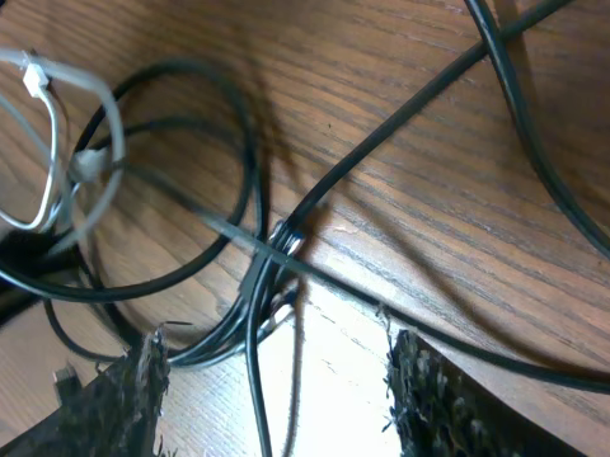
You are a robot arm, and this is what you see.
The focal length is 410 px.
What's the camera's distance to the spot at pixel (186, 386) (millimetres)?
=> 211 millimetres
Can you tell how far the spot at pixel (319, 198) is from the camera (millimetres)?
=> 165 millimetres
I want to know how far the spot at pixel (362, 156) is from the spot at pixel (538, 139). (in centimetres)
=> 6 centimetres
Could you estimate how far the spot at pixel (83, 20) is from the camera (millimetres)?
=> 207 millimetres
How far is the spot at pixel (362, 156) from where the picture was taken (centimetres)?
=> 16 centimetres
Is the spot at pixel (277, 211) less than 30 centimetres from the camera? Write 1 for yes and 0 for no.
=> 1
